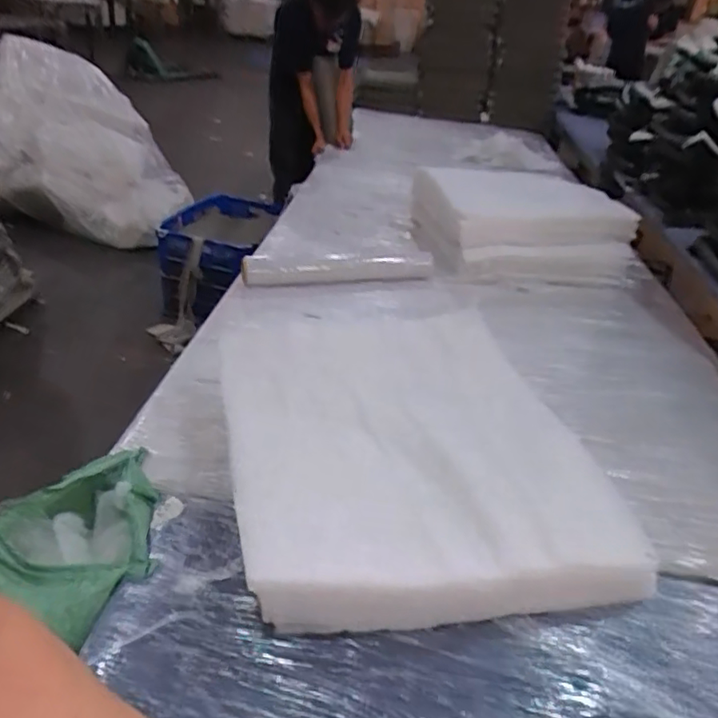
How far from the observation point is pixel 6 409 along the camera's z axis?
2.112m

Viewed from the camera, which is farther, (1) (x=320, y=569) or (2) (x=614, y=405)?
(2) (x=614, y=405)

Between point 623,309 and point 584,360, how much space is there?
13.70 inches

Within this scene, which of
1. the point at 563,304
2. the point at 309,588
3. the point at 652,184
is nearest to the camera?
the point at 309,588

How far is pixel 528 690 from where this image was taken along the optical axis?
0.666m

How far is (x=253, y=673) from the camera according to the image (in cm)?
65.1

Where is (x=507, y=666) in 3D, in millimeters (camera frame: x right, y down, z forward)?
(170, 352, 686)

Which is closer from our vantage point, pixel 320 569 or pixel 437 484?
pixel 320 569

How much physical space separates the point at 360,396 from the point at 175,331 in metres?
1.696

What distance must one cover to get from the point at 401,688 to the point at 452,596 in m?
0.111

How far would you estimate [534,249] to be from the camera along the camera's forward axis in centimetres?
165.5

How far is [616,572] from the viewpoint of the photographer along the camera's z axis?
717 millimetres

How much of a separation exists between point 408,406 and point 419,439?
3.41 inches

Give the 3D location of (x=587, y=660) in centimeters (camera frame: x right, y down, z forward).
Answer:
(26.7, 35.3, 70.2)

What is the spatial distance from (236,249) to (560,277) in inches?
52.31

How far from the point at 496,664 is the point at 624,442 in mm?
555

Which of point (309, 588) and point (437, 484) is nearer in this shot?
point (309, 588)

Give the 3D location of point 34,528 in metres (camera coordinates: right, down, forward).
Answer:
(-0.433, 0.226, 0.799)

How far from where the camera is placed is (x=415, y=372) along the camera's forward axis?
102.8cm

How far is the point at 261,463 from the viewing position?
775 millimetres

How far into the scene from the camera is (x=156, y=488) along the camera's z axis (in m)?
0.889

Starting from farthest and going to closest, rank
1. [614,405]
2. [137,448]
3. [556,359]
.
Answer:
[556,359] > [614,405] > [137,448]

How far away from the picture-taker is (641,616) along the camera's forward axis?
0.767 metres
